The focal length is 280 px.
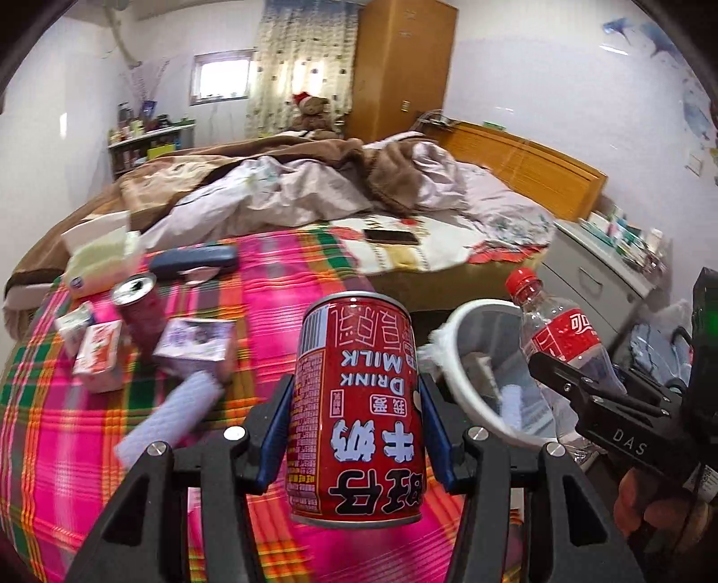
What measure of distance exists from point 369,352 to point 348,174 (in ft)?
2.775

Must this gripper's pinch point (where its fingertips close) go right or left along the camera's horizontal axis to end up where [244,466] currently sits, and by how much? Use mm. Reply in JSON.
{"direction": "left", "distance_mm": 31}

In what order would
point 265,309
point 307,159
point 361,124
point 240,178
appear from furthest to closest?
point 361,124
point 307,159
point 240,178
point 265,309

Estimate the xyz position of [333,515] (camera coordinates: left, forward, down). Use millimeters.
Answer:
(6, 66, 61)

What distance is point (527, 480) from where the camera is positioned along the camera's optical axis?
0.060m

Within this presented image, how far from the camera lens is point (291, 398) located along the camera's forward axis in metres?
0.101

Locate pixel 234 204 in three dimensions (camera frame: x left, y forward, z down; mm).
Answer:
(280, 570, -247)

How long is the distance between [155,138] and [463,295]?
2.528 m

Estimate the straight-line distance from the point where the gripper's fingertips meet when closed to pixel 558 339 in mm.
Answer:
131

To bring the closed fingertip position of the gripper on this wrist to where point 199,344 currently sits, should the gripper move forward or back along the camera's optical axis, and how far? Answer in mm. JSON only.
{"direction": "forward", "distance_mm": 85}

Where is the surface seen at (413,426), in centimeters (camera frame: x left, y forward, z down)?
(-2.0, 8.5, 3.9)

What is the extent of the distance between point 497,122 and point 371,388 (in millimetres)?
1814

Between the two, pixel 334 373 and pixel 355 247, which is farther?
pixel 355 247

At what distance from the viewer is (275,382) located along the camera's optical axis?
0.239m

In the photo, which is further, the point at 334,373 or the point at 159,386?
the point at 159,386

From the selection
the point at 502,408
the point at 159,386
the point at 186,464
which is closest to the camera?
the point at 186,464

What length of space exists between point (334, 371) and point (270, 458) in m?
0.036

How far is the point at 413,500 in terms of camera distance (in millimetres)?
71

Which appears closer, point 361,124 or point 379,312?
point 379,312

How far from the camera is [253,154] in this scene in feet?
3.936

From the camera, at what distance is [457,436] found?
7.4 cm

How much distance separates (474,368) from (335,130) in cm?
249.9

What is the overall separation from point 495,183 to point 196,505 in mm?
1403

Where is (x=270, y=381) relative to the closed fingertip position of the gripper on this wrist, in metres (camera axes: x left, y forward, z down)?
(0.076, 0.108, 0.030)

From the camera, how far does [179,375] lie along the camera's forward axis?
213 millimetres

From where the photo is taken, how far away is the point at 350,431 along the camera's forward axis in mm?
80

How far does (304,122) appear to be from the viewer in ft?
6.542
